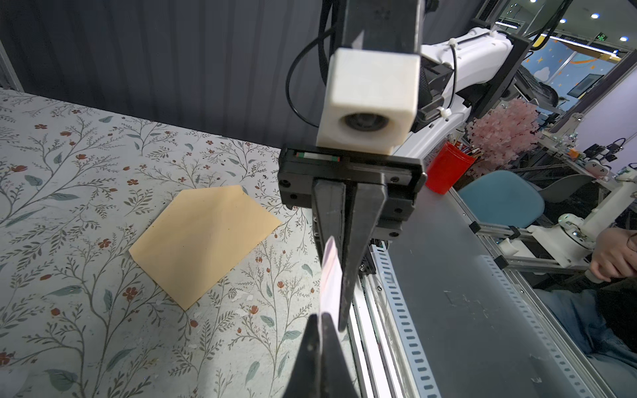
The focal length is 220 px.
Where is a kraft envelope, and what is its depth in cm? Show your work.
Location: (213, 224)
Edge pixels: (154, 280), (245, 193)
Span in the image = sqrt((245 - 154)**2 + (280 - 193)**2) = 126 px
Real span ~ 21.6 cm
Depth = focal length * real span / span in the image = 220 * 21.6 / 126 = 37.7 cm
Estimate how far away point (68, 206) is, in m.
0.351
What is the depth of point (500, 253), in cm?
68.4
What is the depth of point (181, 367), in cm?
27.0
